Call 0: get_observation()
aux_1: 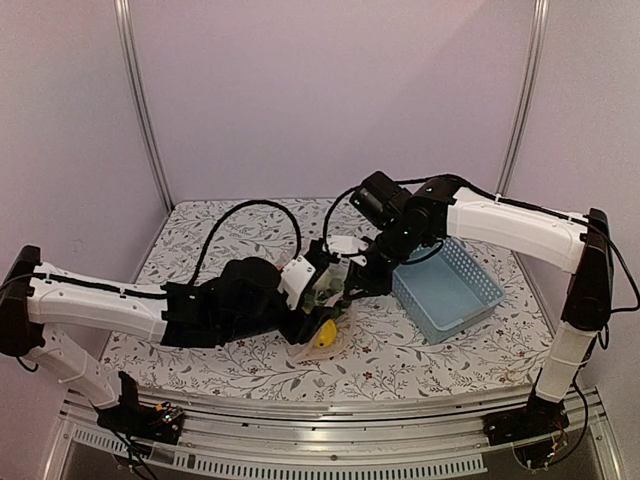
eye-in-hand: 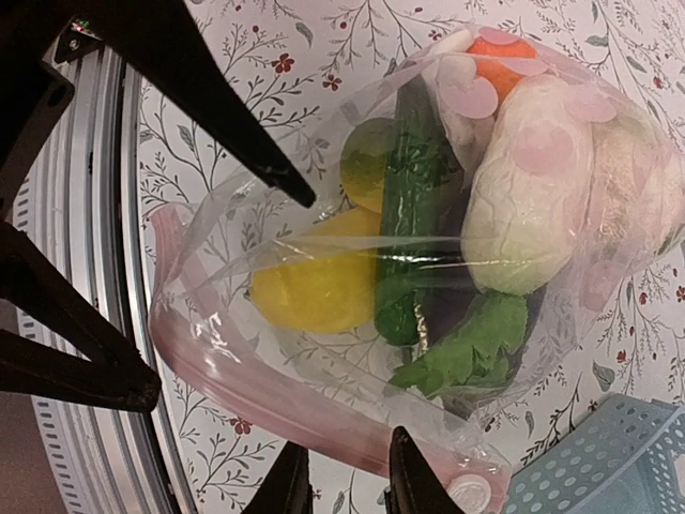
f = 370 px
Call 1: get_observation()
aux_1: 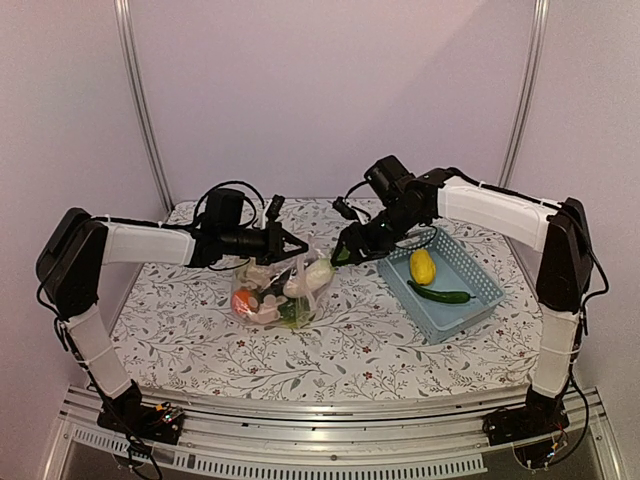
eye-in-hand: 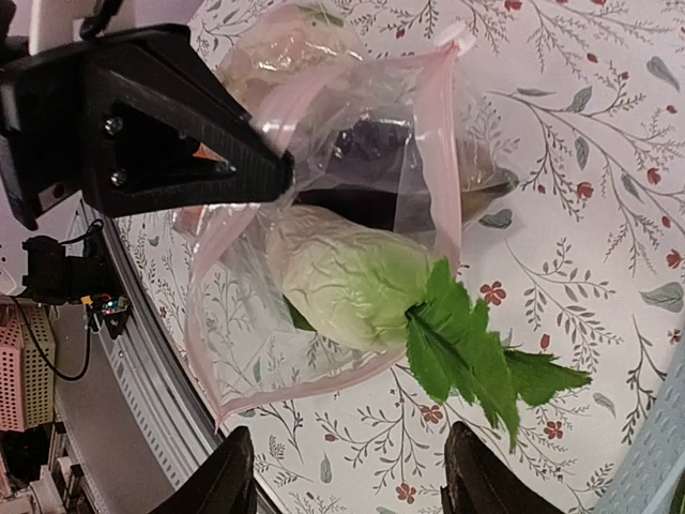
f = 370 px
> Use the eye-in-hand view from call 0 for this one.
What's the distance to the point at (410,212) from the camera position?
0.158 metres
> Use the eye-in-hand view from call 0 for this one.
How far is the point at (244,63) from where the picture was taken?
0.272 metres
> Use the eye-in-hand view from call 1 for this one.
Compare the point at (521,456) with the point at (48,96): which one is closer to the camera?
The point at (48,96)
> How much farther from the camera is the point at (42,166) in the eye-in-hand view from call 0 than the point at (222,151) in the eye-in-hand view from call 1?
0.162 metres
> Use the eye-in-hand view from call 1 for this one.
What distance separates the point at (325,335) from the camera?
0.140 metres
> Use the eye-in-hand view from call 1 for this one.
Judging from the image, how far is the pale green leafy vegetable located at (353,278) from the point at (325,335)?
0.030 metres
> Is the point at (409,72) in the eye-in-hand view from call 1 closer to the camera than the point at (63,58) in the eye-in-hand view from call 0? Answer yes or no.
Yes
